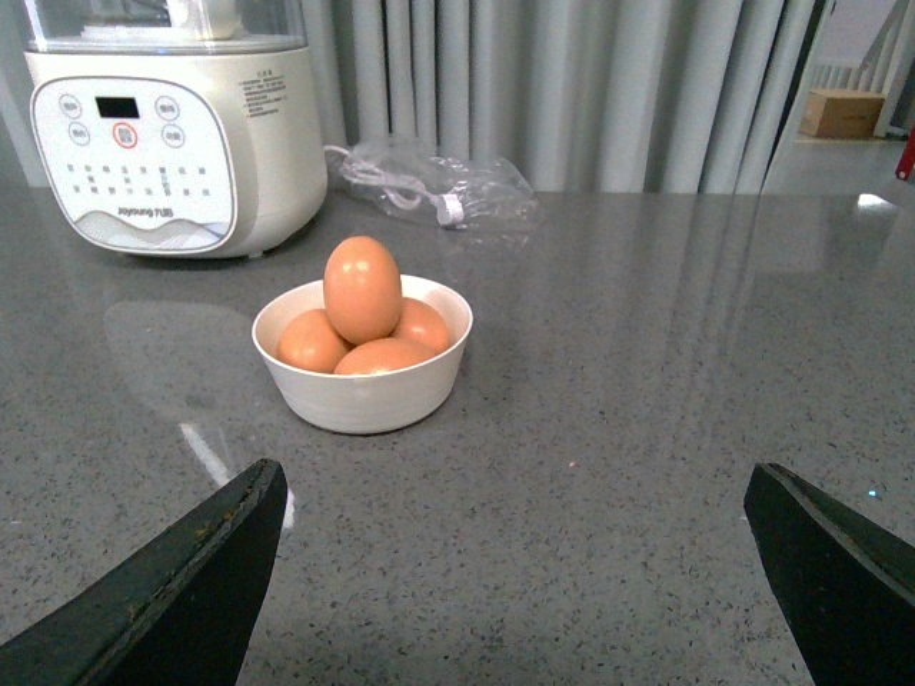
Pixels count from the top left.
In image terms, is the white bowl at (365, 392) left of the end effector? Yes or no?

yes

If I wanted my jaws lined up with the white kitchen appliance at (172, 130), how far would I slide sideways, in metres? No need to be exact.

left: 0.22 metres

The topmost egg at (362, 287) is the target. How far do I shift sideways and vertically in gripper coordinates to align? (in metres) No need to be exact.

left: 0.06 metres, down: 0.05 metres

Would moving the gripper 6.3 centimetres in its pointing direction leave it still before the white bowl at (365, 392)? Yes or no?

yes

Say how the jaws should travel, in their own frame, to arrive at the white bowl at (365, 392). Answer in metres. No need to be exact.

left: 0.05 metres, down: 0.08 metres, forward: 0.15 metres

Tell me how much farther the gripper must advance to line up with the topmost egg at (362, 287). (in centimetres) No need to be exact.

roughly 19 centimetres

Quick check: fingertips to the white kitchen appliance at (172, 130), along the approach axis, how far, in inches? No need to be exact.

roughly 14 inches

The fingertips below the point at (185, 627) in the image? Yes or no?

no

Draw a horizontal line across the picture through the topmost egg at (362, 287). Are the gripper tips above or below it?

below

